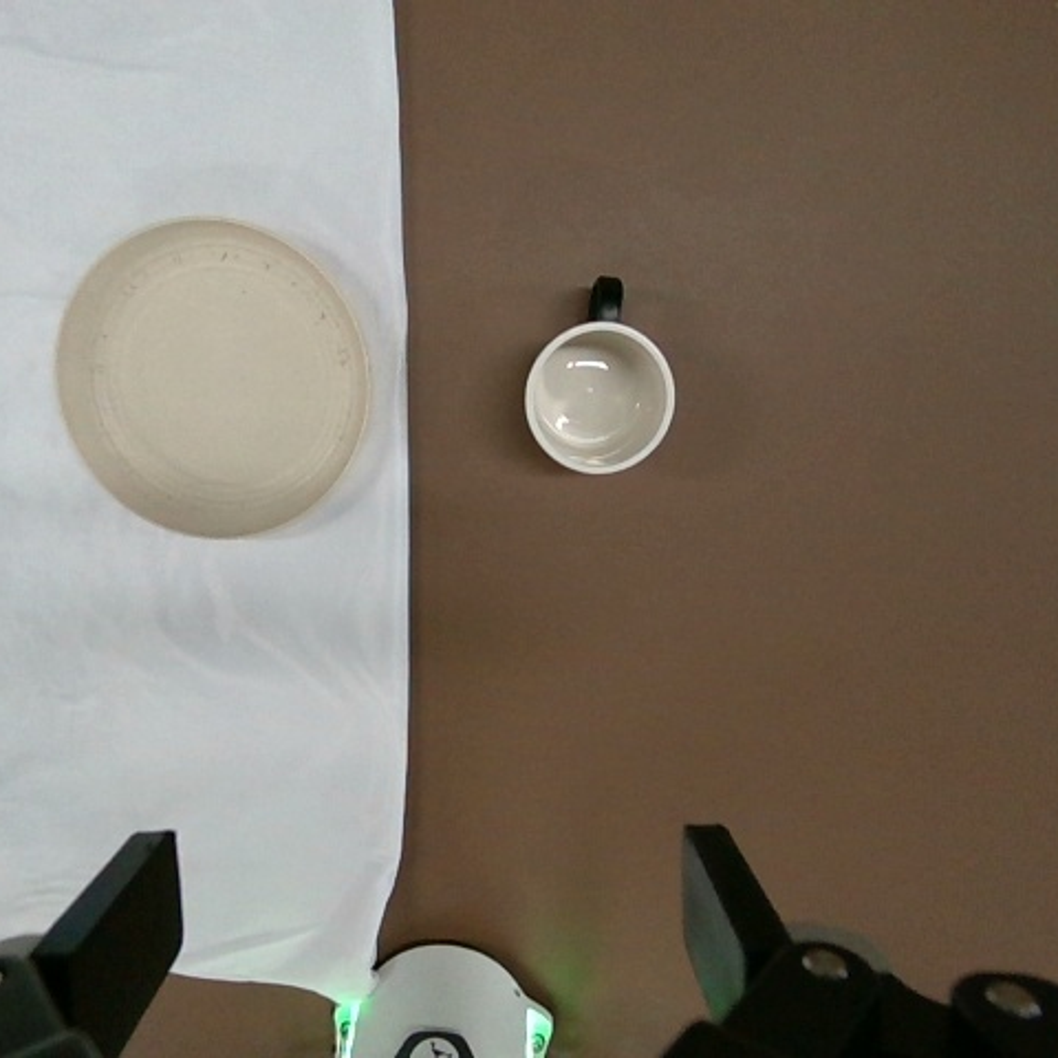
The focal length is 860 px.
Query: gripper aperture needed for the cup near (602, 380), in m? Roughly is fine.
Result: roughly 0.10 m
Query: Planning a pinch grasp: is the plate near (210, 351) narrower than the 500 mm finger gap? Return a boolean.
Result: true
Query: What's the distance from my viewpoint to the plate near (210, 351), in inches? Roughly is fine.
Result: roughly 24 in
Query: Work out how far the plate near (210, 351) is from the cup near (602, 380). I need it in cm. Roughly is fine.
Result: roughly 28 cm
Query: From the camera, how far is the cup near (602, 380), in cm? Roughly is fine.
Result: roughly 61 cm
